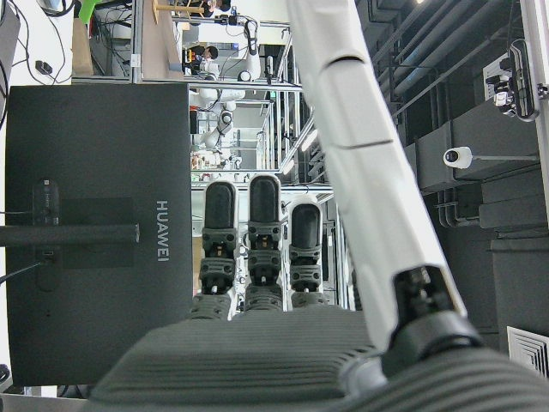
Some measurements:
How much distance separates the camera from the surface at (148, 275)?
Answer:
It's roughly 69.7 cm from the lens.
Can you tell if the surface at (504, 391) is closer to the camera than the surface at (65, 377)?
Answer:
yep
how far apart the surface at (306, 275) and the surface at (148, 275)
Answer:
They're about 53.0 cm apart.
